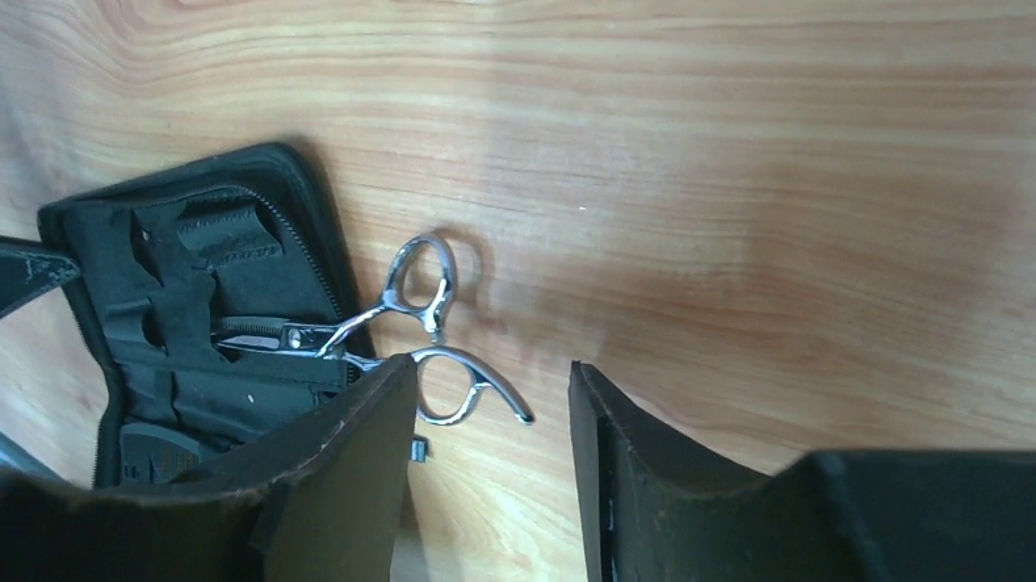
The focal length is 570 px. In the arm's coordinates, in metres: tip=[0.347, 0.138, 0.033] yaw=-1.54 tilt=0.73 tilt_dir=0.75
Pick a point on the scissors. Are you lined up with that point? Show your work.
Scissors: at (258, 334)
Spot straight below the gripper: (527, 343)
Gap right in the picture ~ -0.119 m
Gap up in the picture ~ -0.019 m
Picture right, in the arm's axes = (cos(yaw), sin(yaw)) = (cos(-1.54), sin(-1.54)) = (0.031, -1.000)
Picture up, in the arm's axes = (-sin(yaw), cos(yaw)) = (1.000, 0.031)
Move = gap right * picture right + gap up * picture up = -0.119 * (0.031, -1.000) + (-0.019) * (1.000, 0.031) = (-0.023, 0.118) m
Target = tip + move = (0.347, 0.138) + (-0.023, 0.118) = (0.324, 0.256) m
Distance to move = sqrt((-0.023)**2 + 0.118**2) = 0.120 m
Lined up (within 0.02 m)? 0.120 >= 0.02, so no
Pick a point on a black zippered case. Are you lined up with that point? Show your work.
Black zippered case: at (204, 242)
Spot straight below the gripper: (527, 343)
Gap right in the picture ~ -0.136 m
Gap up in the picture ~ 0.017 m
Picture right, in the arm's axes = (cos(yaw), sin(yaw)) = (cos(-1.54), sin(-1.54)) = (0.031, -1.000)
Picture up, in the arm's axes = (-sin(yaw), cos(yaw)) = (1.000, 0.031)
Move = gap right * picture right + gap up * picture up = -0.136 * (0.031, -1.000) + 0.017 * (1.000, 0.031) = (0.013, 0.137) m
Target = tip + move = (0.347, 0.138) + (0.013, 0.137) = (0.360, 0.275) m
Distance to move = sqrt(0.013**2 + 0.137**2) = 0.138 m
Lined up (within 0.02 m)? 0.138 >= 0.02, so no
